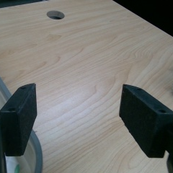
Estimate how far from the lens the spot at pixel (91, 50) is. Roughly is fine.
0.36 m.

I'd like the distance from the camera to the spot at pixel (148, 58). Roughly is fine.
0.39 m.

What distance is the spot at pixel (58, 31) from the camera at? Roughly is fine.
0.37 m.

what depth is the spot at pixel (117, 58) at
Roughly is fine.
0.36 m.

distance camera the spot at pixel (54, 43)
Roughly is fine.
0.34 m.

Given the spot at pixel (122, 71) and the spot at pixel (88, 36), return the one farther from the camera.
The spot at pixel (88, 36).

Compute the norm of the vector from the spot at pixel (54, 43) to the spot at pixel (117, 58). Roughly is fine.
0.14 m.

